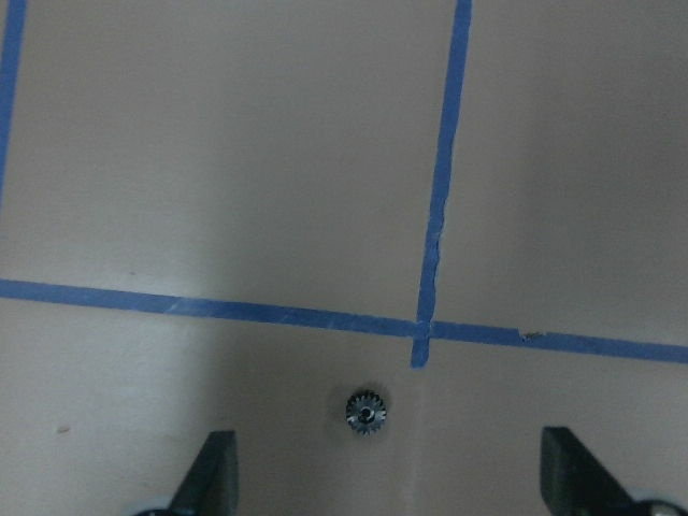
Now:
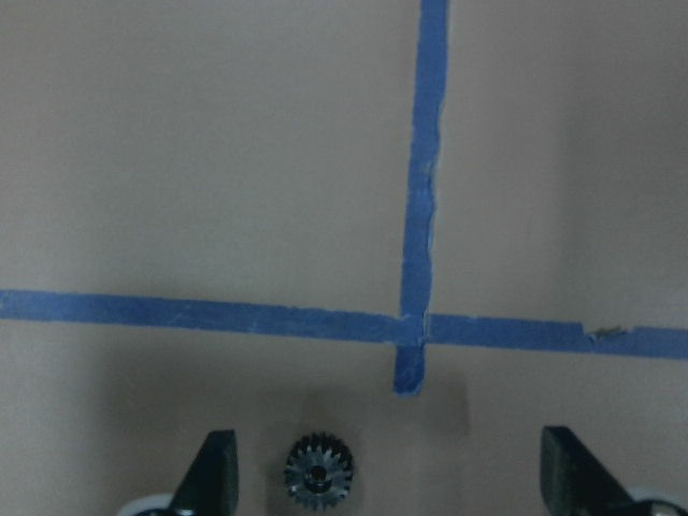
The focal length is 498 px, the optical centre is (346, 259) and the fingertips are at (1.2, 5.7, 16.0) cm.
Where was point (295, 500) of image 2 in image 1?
[352, 427]
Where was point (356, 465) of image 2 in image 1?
[386, 410]
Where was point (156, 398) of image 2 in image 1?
[268, 367]
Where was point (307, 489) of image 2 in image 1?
[360, 422]
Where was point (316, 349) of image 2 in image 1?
[366, 340]
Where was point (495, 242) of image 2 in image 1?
[472, 280]
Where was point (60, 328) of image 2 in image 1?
[212, 322]
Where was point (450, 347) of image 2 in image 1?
[444, 341]
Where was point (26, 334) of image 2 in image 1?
[190, 326]
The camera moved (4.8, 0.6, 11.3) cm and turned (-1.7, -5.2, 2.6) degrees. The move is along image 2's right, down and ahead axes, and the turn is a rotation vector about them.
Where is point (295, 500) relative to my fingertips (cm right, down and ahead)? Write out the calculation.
Match in image 1: (352, 427)
Lens distortion: small
With the camera's turn undone = (352, 427) rotated by (1.7, 5.2, -2.6) degrees = (404, 410)
Parallax in x = 404 - 295 = 109 px
Pixels from centre = 404 - 346 = 58 px
Depth = (focal length * move right - pixels from centre * move ahead) / parallax = (498 * 4.8 - 58 * 11.3) / 109 = (2390.4 - 655.4) / 109 = 1735 / 109 = 15.9 cm
Right of the camera = (x - centre x) * depth / focal length = (295 - 346) * 15.9 / 498 = -1.6 cm
Down from the camera = (y - centre y) * depth / focal length = (500 - 259) * 15.9 / 498 = 7.7 cm
Offset = (right, down, depth) - fingertips = (-1.6, 7.7, 15.9) - (1.2, 5.7, 16.0) = (-2.8, 2.0, -0.1) cm
Between the fingers? no
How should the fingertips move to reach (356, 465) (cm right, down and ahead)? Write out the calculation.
Match in image 1: (386, 410)
Lens distortion: small
With the camera's turn undone = (386, 410) rotated by (1.7, 5.2, -2.6) degrees = (438, 393)
Parallax in x = 438 - 356 = 82 px
Pixels from centre = 438 - 346 = 92 px
Depth = (focal length * move right - pixels from centre * move ahead) / parallax = (498 * 4.8 - 92 * 11.3) / 82 = (2390.4 - 1039.6) / 82 = 1350.8 / 82 = 16.5 cm
Right of the camera = (x - centre x) * depth / focal length = (356 - 346) * 16.5 / 498 = 0.3 cm
Down from the camera = (y - centre y) * depth / focal length = (465 - 259) * 16.5 / 498 = 6.8 cm
Offset = (right, down, depth) - fingertips = (0.3, 6.8, 16.5) - (1.2, 5.7, 16.0) = (-0.9, 1.1, 0.5) cm
Between the fingers? maybe
